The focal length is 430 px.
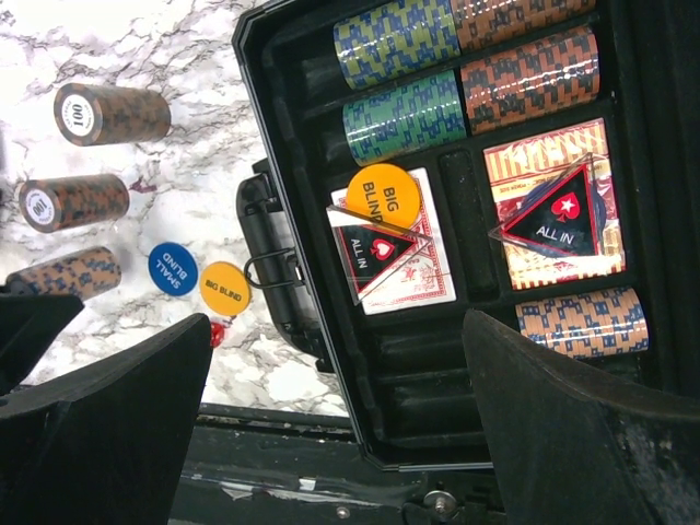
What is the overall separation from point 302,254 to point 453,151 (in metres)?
0.116

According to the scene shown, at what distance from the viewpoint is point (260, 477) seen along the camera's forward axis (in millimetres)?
422

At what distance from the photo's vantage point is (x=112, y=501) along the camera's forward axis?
87mm

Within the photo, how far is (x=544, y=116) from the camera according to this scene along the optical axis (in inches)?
9.44

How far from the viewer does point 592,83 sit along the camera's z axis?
0.217 meters

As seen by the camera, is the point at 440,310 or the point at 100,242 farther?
the point at 100,242

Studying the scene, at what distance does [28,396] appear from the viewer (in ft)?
0.263

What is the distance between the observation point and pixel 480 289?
0.287 meters

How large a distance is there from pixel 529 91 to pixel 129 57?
0.297 m

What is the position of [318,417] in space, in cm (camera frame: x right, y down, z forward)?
(-3.1, 13.6, 38.4)

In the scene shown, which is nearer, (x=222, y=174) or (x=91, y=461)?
(x=91, y=461)

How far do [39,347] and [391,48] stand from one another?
30.2 cm

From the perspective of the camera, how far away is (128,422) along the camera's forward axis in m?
0.094

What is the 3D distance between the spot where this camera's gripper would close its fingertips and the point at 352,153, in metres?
0.143

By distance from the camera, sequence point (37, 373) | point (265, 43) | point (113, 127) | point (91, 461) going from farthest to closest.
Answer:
point (37, 373) > point (113, 127) > point (265, 43) > point (91, 461)

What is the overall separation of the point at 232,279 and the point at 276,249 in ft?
0.200

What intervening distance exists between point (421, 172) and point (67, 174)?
12.57 inches

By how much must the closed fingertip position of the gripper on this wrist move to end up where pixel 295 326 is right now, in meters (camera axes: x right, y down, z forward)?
(-0.039, 0.028, 0.185)

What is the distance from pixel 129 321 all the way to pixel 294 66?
0.943ft

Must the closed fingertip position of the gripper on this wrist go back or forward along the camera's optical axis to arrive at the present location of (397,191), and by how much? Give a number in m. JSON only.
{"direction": "forward", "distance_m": 0.125}

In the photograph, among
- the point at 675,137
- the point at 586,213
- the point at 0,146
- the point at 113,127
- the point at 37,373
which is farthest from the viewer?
the point at 37,373

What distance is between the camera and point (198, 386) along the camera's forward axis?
135 mm

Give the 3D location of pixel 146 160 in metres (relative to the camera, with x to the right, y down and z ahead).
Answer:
(-0.172, -0.087, 0.353)

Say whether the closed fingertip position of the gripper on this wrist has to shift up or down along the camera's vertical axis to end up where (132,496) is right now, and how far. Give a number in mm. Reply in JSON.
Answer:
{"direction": "down", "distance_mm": 32}

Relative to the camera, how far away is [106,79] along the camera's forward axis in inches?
13.44

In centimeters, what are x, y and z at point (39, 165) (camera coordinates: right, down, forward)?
(-28.5, -9.1, 38.5)

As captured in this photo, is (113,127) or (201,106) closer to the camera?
(113,127)
